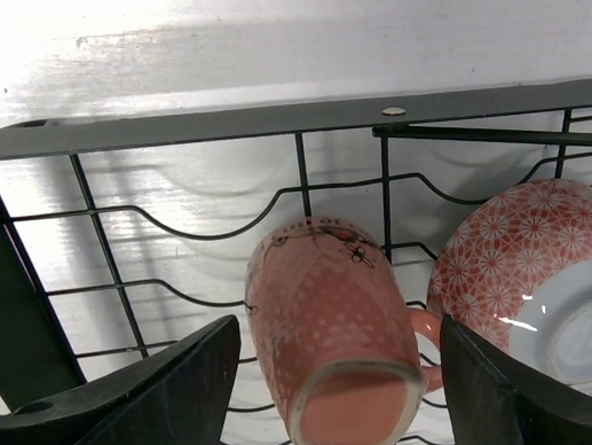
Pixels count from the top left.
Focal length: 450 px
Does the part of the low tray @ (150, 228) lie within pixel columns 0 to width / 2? yes
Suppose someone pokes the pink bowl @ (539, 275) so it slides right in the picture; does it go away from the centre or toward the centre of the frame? away from the centre
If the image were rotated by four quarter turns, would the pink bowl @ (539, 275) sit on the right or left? right
